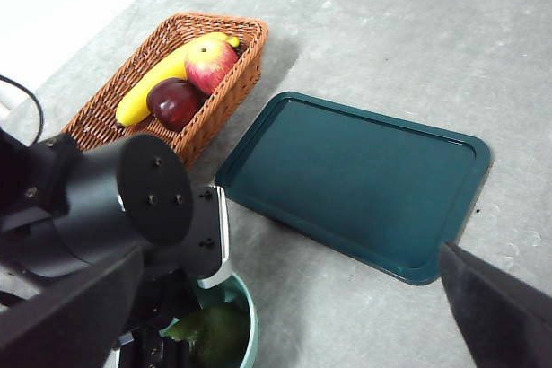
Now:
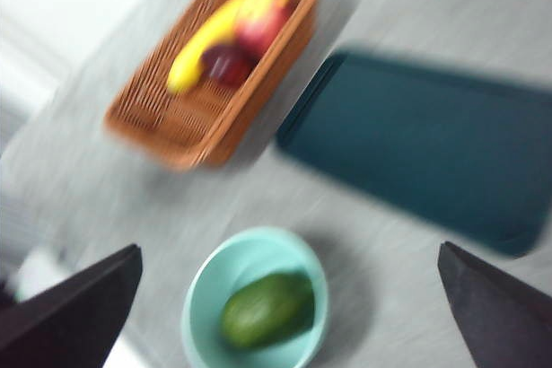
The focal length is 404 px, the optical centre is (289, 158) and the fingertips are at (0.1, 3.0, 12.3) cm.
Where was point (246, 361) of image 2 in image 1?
out of view
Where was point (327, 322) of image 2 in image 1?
[257, 352]
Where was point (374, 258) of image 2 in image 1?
[302, 289]
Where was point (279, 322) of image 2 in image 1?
[214, 361]
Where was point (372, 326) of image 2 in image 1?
[299, 353]
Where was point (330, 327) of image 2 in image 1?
[259, 356]
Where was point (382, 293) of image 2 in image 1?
[308, 323]
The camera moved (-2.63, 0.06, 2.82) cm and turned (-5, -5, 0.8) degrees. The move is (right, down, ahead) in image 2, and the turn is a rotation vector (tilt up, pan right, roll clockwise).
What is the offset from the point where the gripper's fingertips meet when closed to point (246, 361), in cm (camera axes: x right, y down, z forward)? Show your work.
Match in image 1: out of view, so can't triangulate
Depth by eye ≈ 32.6 cm
Right of the camera = (x − centre x) × depth / focal length = (246 − 289) × 32.6 / 404 = -3.5 cm
Down from the camera = (y − centre y) × depth / focal length = (361 − 158) × 32.6 / 404 = 16.4 cm
Offset = (right, down, depth) − fingertips = (-3.5, 16.4, 32.6) − (0.1, 3.0, 12.3) = (-3.6, 13.4, 20.3) cm
Is that point where the fingertips would close? no
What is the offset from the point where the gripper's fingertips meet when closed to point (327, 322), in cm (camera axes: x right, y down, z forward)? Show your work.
Match in image 1: (257, 352)
Lens distortion: small
Corrected for the turn = (257, 352) rotated by (5, 5, -0.8) degrees = (295, 310)
Shift in x = 295 − 327 = -32 px
Pixels from centre = 295 − 289 = 6 px
Depth = (focal length × move right − pixels from centre × move ahead) / shift = (404 × (-2.63) − 6 × 2.82) / (-32) = (-1062.52 − 16.92) / (-32) = -1079.44 / (-32) = 33.7 cm
Right of the camera = (x − centre x) × depth / focal length = (327 − 289) × 33.7 / 404 = 3.2 cm
Down from the camera = (y − centre y) × depth / focal length = (322 − 158) × 33.7 / 404 = 13.7 cm
Offset = (right, down, depth) − fingertips = (3.2, 13.7, 33.7) − (0.1, 3.0, 12.3) = (3.1, 10.7, 21.4) cm
Is that point where the fingertips would close? no
